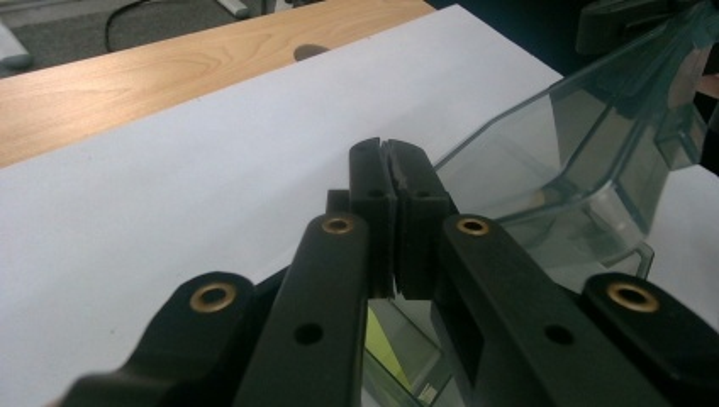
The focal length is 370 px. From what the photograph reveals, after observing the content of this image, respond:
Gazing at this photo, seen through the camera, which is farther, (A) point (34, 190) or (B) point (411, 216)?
(A) point (34, 190)

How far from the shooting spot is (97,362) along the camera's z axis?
163 millimetres

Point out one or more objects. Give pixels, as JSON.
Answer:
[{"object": "transparent lid", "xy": [575, 144]}]

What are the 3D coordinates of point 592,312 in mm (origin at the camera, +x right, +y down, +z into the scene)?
(39, 18, 62)

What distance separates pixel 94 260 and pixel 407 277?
6.96 inches

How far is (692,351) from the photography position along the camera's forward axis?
0.05 metres

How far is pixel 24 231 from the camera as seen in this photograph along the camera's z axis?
0.613 ft

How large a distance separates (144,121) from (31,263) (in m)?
0.11

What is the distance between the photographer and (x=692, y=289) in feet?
0.98

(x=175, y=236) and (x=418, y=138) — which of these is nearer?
(x=175, y=236)

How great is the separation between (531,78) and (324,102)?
277 millimetres

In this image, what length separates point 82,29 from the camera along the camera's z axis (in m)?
1.21

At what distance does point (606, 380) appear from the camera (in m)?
0.05

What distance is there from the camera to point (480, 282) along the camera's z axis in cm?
6.3

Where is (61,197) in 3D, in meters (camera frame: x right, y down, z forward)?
(-0.165, -0.003, 0.202)

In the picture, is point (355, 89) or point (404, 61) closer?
point (355, 89)

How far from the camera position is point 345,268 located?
67 millimetres

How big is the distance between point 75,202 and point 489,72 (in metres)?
0.40
